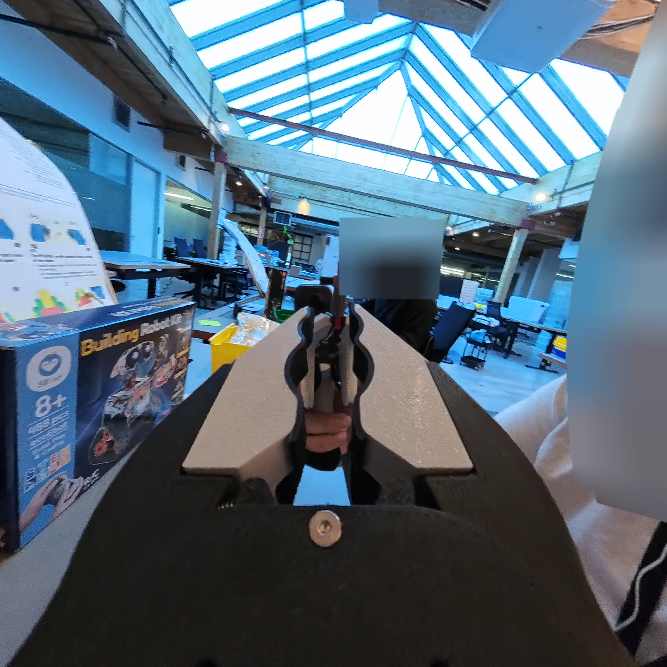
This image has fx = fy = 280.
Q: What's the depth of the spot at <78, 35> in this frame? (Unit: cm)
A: 301.1
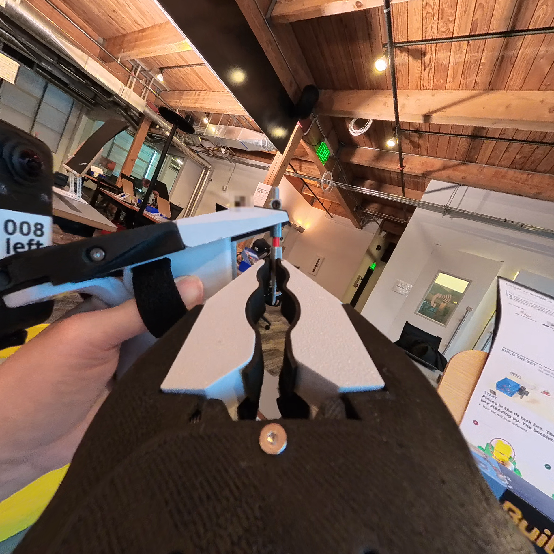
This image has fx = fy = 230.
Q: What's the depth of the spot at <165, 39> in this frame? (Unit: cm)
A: 342.8
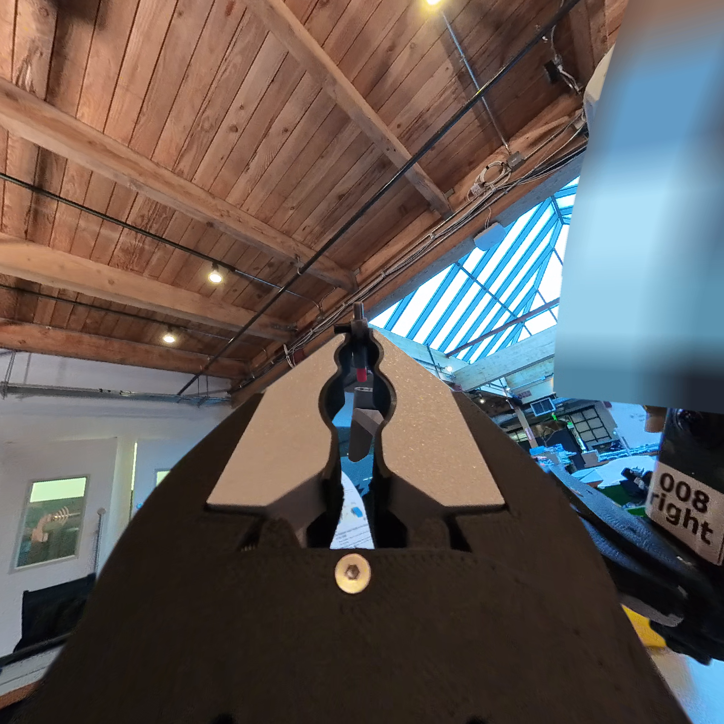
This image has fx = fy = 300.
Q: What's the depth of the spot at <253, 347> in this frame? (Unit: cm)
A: 460.4
